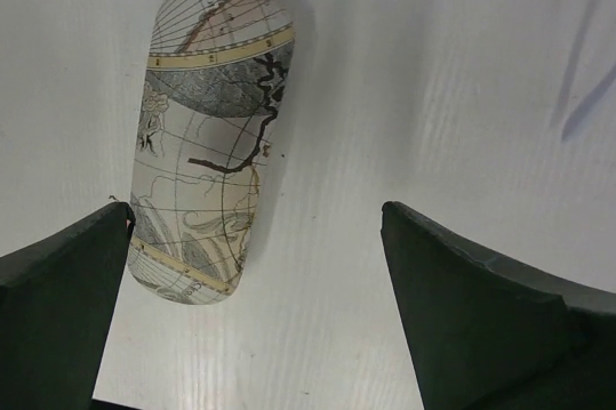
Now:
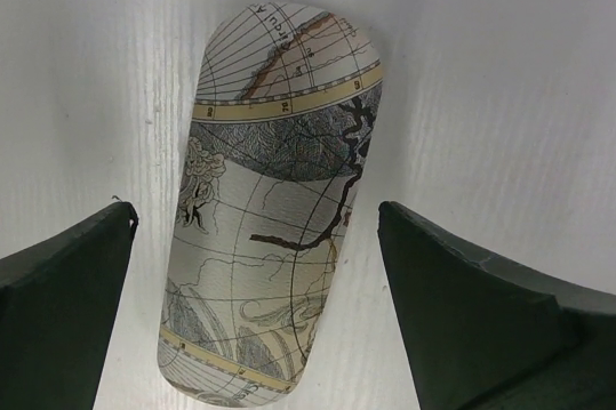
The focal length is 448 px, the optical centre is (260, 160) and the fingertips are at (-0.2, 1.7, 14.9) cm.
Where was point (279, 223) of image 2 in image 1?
[210, 150]
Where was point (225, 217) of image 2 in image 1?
[169, 144]
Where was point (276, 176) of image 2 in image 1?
[205, 112]
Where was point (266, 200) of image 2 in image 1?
[199, 131]
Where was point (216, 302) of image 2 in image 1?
[165, 211]
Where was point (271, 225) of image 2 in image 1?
[204, 151]
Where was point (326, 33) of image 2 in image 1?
[244, 2]
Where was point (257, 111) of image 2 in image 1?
[191, 61]
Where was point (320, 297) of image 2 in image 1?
[247, 214]
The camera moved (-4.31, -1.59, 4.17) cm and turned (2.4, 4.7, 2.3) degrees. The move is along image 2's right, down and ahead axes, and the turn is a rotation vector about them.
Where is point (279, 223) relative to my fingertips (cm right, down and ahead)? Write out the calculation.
Match in image 1: (210, 150)
Lens distortion: small
Corrected for the turn = (210, 150) rotated by (-2.4, -4.7, -2.3) degrees = (172, 172)
Disparity in x = 172 − 279 = -107 px
Pixels from centre = 172 − 260 = -88 px
Depth = (focal length × move right − pixels from centre × move ahead) / disparity = (448 × (-4.31) − (-88) × 4.17) / (-107) = (-1930.88 − (-366.96)) / (-107) = -1563.92 / (-107) = 14.6 cm
Right of the camera = (x − centre x) × depth / focal length = (279 − 260) × 14.6 / 448 = 0.6 cm
Down from the camera = (y − centre y) × depth / focal length = (223 − 160) × 14.6 / 448 = 2.1 cm
From the fingertips = (right, down, depth) − fingertips = (0.6, 2.1, 14.6) − (-0.2, 1.7, 14.9) = (0.8, 0.4, -0.3) cm
Would the fingertips close on that exact spot? yes
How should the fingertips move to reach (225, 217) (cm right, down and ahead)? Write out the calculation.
Match in image 1: (169, 144)
Lens distortion: small
Corrected for the turn = (169, 144) rotated by (-2.4, -4.7, -2.3) degrees = (130, 167)
Disparity in x = 130 − 225 = -95 px
Pixels from centre = 130 − 260 = -130 px
Depth = (focal length × move right − pixels from centre × move ahead) / disparity = (448 × (-4.31) − (-130) × 4.17) / (-95) = (-1930.88 − (-542.1)) / (-95) = -1388.78 / (-95) = 14.6 cm
Right of the camera = (x − centre x) × depth / focal length = (225 − 260) × 14.6 / 448 = -1.1 cm
Down from the camera = (y − centre y) × depth / focal length = (217 − 160) × 14.6 / 448 = 1.9 cm
From the fingertips = (right, down, depth) − fingertips = (-1.1, 1.9, 14.6) − (-0.2, 1.7, 14.9) = (-0.9, 0.2, -0.3) cm
Would the fingertips close on that exact spot? yes
